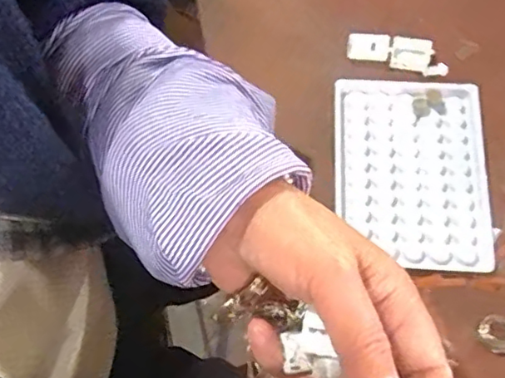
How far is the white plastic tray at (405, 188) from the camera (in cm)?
37.3
